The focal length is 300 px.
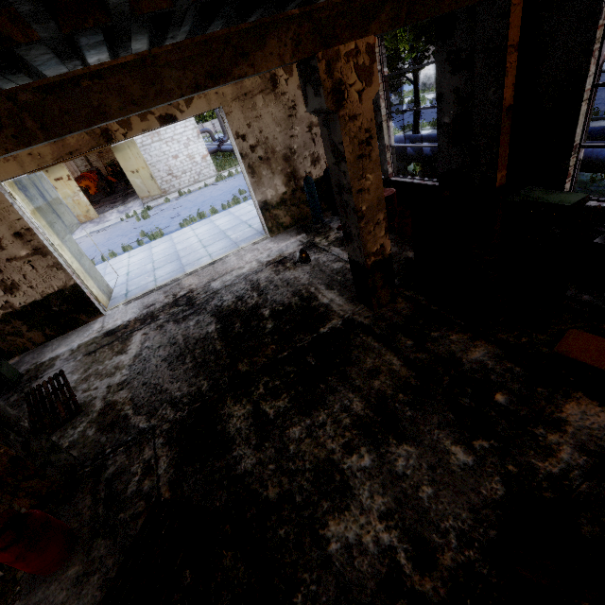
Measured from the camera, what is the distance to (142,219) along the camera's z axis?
18.8m

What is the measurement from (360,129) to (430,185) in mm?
4041

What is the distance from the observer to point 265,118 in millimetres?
8656

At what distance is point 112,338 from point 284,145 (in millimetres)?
7271

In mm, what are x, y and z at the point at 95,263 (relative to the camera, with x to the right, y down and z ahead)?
(-9661, -1835, 14148)

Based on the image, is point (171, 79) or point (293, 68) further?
point (293, 68)

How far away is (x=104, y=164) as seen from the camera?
64.8m

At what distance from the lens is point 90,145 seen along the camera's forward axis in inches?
285

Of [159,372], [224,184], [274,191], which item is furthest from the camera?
[224,184]

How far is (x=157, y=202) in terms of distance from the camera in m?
22.9

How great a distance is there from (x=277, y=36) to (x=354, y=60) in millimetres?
994

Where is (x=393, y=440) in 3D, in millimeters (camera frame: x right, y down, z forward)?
(1111, 1676, 3686)

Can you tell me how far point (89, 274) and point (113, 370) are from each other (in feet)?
13.8

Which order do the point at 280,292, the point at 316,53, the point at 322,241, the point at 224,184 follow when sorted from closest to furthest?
the point at 316,53, the point at 280,292, the point at 322,241, the point at 224,184

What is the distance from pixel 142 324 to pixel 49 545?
508 cm

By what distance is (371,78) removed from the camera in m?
3.84

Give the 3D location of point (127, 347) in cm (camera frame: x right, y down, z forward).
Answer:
(-414, 106, 715)

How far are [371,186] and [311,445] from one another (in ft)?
12.2

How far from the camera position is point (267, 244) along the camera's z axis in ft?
32.3

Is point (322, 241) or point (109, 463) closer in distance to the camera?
point (109, 463)

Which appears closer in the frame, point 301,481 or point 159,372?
point 301,481

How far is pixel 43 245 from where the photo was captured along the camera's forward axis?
7629mm

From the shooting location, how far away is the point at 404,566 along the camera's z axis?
2750 millimetres
